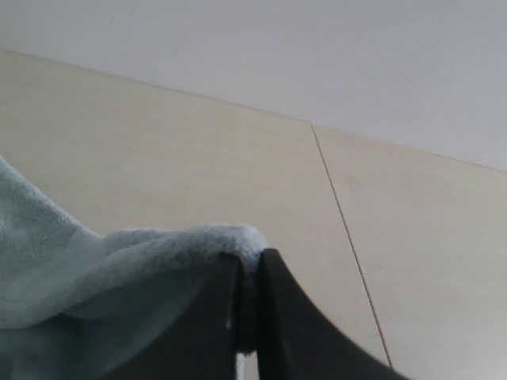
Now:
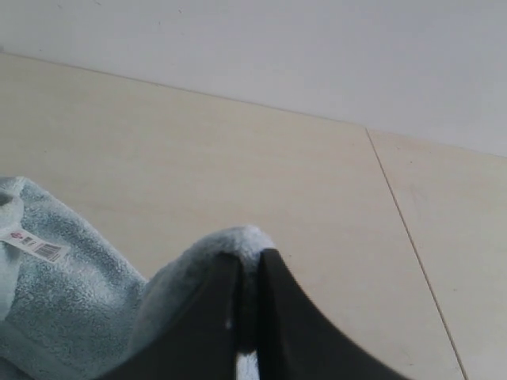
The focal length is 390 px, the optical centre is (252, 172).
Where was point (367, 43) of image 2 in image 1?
[311, 43]
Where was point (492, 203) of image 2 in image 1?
[421, 194]
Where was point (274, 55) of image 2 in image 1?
[224, 50]
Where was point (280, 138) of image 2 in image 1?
[229, 130]
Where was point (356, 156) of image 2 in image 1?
[301, 148]
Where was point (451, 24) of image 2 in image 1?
[385, 29]
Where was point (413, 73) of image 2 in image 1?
[352, 73]
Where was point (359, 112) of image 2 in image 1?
[305, 108]
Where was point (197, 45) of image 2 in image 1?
[149, 36]
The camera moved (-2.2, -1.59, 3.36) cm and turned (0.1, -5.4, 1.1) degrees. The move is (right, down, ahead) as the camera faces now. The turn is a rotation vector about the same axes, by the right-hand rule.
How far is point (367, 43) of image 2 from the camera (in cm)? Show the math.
Same point in image 1: (311, 43)
Lens distortion: small
With the camera's turn undone = (311, 43) rotated by (-0.1, 5.4, -1.1) degrees = (347, 40)
Shift in x = 347 − 367 = -20 px
Pixels from centre = 347 − 252 = 95 px
Depth = (focal length × move right − pixels from centre × move ahead) ÷ shift = (390 × (-2.2) − 95 × 3.36) ÷ (-20) = (-858 − 319.2) ÷ (-20) = -1177.2 ÷ (-20) = 58.9 cm
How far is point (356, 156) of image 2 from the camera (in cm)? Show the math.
Same point in image 1: (301, 148)
Lens distortion: small
With the camera's turn undone = (301, 148) rotated by (-0.1, 5.4, -1.1) degrees = (338, 147)
Shift in x = 338 − 356 = -18 px
Pixels from centre = 338 − 252 = 86 px
Depth = (focal length × move right − pixels from centre × move ahead) ÷ shift = (390 × (-2.2) − 86 × 3.36) ÷ (-18) = (-858 − 288.96) ÷ (-18) = -1146.96 ÷ (-18) = 63.7 cm
